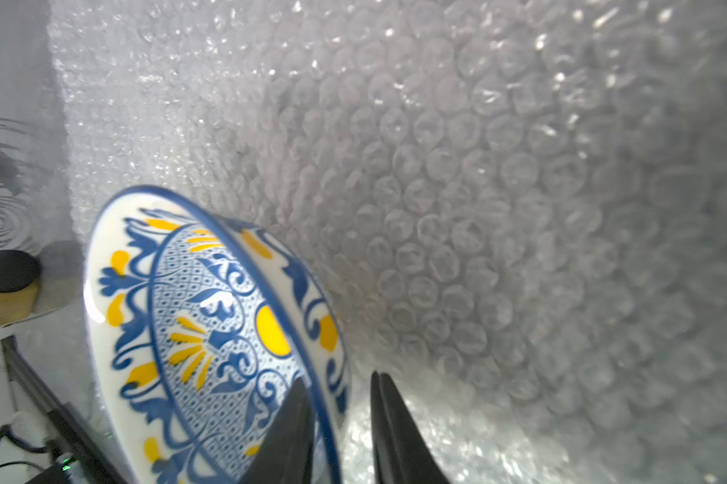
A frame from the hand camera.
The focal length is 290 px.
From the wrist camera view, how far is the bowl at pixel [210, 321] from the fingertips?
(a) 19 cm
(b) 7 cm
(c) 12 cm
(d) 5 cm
b

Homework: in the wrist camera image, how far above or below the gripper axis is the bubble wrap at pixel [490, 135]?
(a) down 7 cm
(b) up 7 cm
b

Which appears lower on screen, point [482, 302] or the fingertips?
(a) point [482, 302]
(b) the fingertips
b

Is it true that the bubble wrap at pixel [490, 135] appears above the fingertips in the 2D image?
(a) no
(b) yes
b

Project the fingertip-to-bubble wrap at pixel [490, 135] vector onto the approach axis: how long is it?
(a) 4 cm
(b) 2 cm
b

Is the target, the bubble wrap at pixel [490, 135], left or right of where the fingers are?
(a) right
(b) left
a

